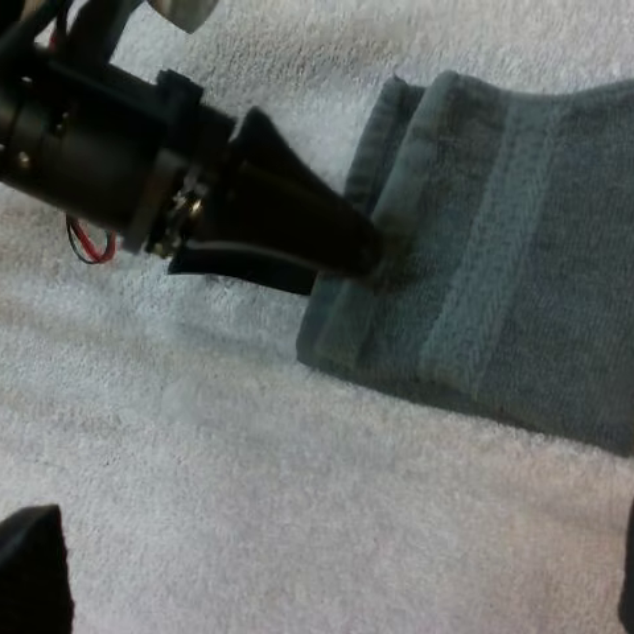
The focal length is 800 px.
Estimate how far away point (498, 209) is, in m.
0.353
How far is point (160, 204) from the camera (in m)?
0.277
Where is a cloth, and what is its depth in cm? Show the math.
Pixel: (534, 217)
Edges: (462, 411), (546, 96)
Size in the image = √((546 - 462)² + (411 - 96)²) = 326 px
True size ≈ 14.3 cm
Depth = focal length × true size / size in the image = 800 × 14.3 / 326 = 35.1 cm
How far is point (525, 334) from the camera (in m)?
0.337
